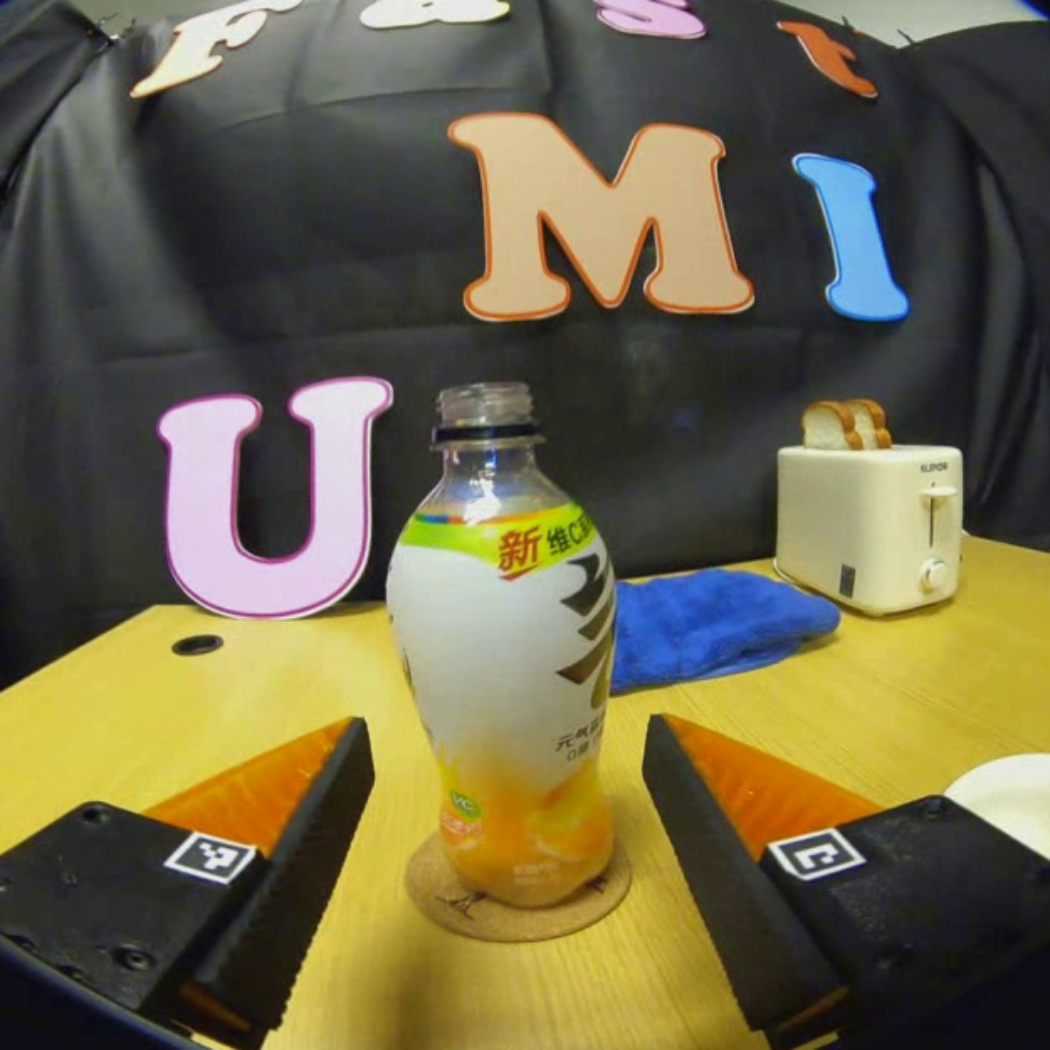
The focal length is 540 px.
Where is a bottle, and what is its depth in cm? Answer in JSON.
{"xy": [499, 587], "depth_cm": 10.9}
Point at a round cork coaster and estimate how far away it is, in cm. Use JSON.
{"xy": [439, 884], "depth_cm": 15.8}
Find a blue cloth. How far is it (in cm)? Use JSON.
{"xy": [708, 624], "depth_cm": 37.2}
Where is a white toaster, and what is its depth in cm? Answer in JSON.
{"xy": [872, 503], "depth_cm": 37.8}
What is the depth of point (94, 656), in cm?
40.1
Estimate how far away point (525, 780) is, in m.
0.122
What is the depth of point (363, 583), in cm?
59.3
